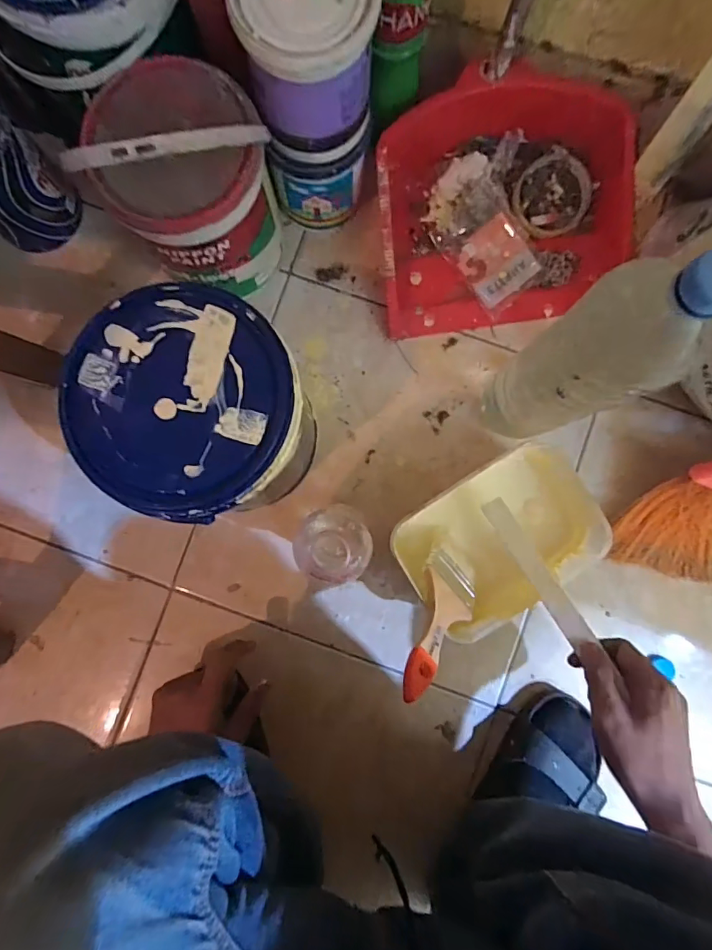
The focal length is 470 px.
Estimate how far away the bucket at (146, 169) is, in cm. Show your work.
Edges: (99, 91), (276, 269)
Actual size: about 23.7 cm
Size in pixels = sqrt((276 - 99)^2 + (269 - 91)^2) = 251 px
Distance = focal length * actual size / size in pixels = 470 * 23.7 / 251 = 44.4 cm
